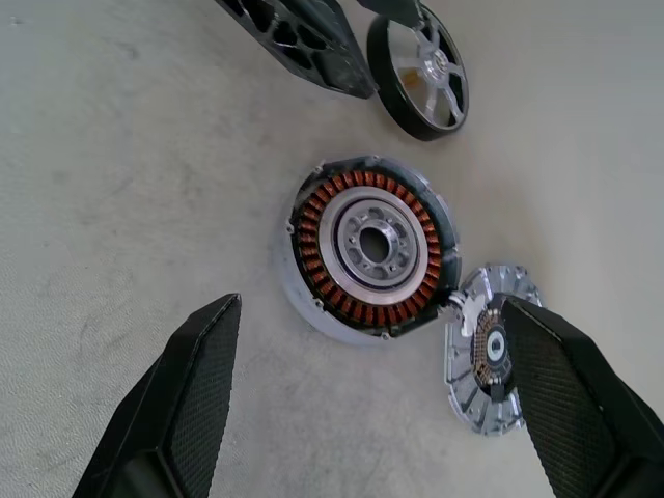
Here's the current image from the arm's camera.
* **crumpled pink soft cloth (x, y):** not in this picture
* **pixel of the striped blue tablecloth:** not in this picture
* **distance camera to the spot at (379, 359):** 19.9 centimeters
